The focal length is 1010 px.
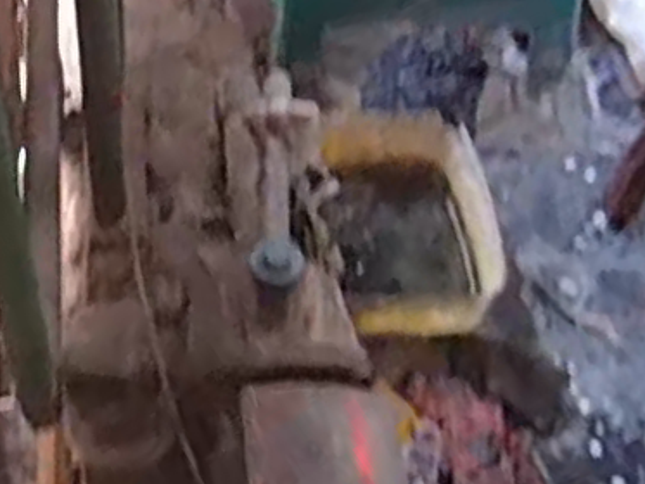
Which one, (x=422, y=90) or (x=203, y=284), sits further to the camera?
(x=422, y=90)

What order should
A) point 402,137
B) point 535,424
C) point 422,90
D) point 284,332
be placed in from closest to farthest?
point 284,332 → point 535,424 → point 402,137 → point 422,90

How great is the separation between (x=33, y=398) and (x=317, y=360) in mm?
289

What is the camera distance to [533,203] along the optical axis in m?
1.352

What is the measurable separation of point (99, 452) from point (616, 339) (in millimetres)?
593

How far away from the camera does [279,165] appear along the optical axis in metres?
1.016

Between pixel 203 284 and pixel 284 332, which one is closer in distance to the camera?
pixel 284 332

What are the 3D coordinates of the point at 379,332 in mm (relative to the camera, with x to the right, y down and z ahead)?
(59, 103, 1185)

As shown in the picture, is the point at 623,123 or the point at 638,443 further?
the point at 623,123

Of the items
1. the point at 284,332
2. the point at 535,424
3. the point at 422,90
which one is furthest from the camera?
the point at 422,90

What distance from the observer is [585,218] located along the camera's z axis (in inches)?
52.96

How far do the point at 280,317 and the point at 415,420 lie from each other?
20.3 cm

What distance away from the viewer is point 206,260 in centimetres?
122.4

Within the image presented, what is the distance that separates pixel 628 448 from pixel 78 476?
57.7cm

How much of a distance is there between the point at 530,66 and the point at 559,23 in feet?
0.221

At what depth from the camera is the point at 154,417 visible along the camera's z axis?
1.061 meters

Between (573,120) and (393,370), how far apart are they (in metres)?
0.516

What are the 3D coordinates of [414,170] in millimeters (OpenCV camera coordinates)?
(109, -90, 1348)

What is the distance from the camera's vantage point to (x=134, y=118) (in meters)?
1.354

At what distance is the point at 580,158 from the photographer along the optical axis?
1424mm

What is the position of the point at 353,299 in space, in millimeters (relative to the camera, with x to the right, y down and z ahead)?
(31, 68, 1205)

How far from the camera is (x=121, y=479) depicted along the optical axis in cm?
105.3

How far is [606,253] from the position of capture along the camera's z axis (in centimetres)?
131.7
